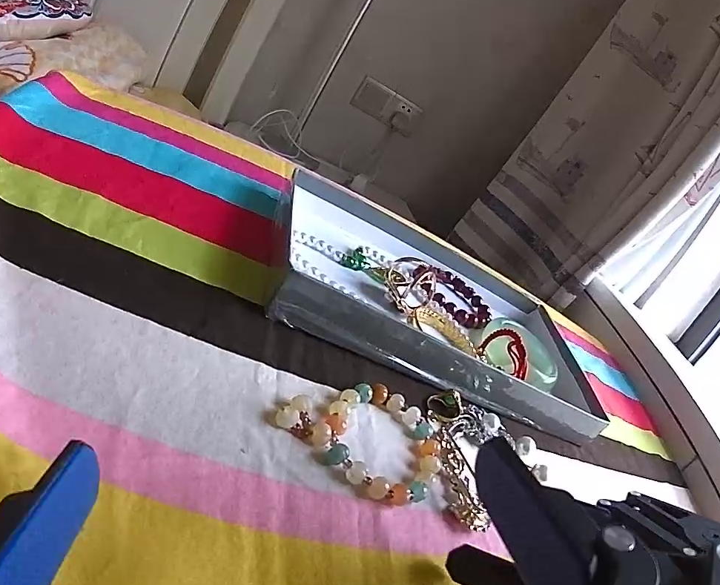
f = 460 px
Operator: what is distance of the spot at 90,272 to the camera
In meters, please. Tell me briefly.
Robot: The estimated depth of the spot at 90,272 from the camera is 0.19 m.
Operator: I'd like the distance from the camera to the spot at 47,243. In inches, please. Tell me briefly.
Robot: The spot at 47,243 lies at roughly 7 in from the camera.
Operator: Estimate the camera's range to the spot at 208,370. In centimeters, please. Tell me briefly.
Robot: Along the camera's viewing axis, the spot at 208,370 is 19 cm out.
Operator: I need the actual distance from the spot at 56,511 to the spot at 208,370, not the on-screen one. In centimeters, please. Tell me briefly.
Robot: Going straight from the spot at 56,511 to the spot at 208,370 covers 11 cm.
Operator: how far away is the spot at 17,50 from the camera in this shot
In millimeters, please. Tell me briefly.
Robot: Looking through the camera, the spot at 17,50 is about 548 mm away.
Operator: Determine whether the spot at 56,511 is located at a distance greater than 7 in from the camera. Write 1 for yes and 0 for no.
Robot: 0
